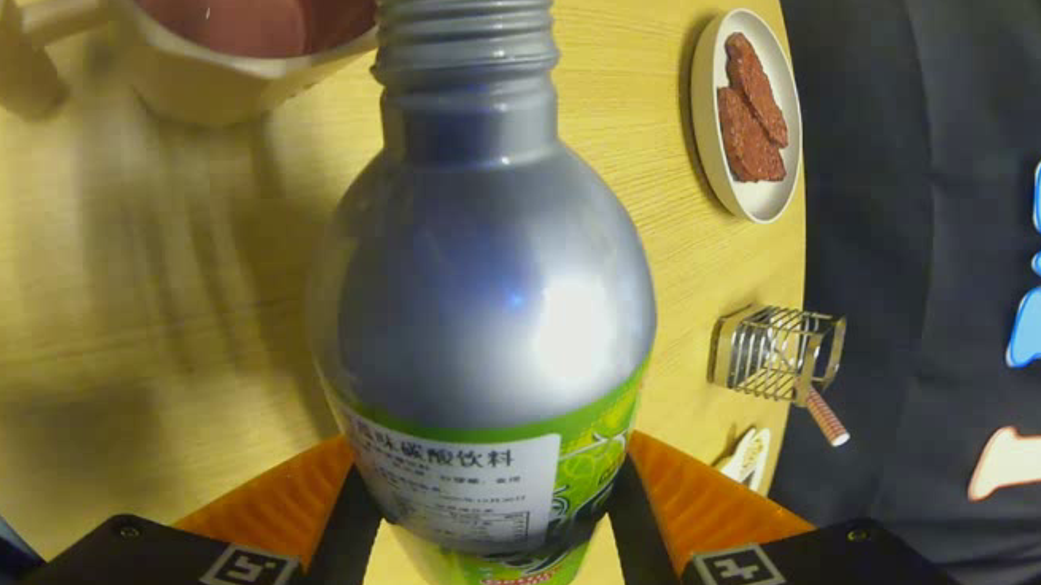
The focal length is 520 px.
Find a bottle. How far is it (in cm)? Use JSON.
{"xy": [479, 293], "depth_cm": 7.2}
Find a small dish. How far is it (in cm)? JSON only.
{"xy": [754, 197], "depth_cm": 39.9}
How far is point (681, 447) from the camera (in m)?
0.384
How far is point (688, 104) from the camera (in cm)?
36.8
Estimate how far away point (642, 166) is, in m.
0.338
